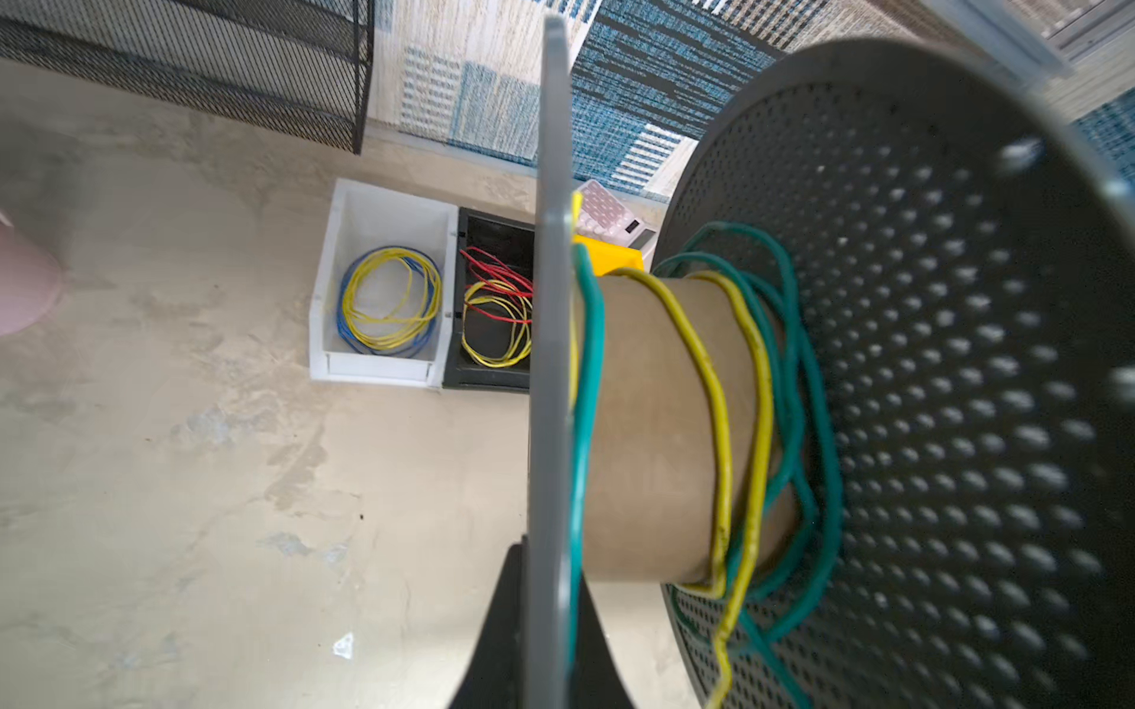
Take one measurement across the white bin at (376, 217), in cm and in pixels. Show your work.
Physical size ≈ 18.6 cm
Edge pixels: (376, 383), (390, 190)
Apparent size = √((390 - 376)² + (383 - 190)²) = 194 px
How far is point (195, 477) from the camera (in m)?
0.34
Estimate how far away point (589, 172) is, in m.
0.66
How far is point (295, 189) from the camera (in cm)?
45.4
